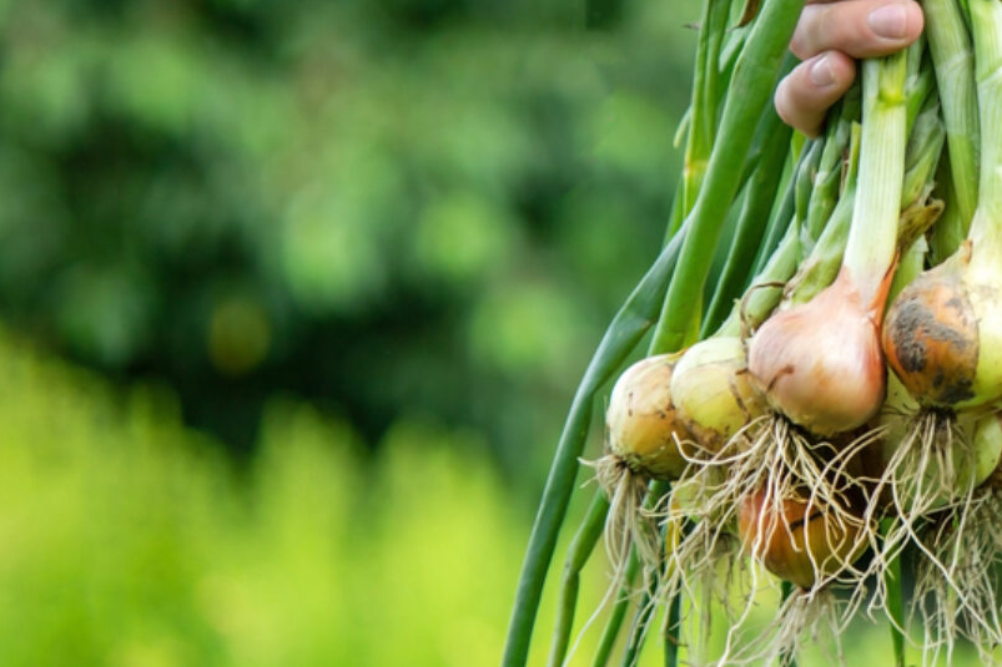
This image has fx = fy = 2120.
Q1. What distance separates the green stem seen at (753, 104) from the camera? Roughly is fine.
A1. I'd estimate 72 centimetres.

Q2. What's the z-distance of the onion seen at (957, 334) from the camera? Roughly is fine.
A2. Estimated at 65 centimetres.

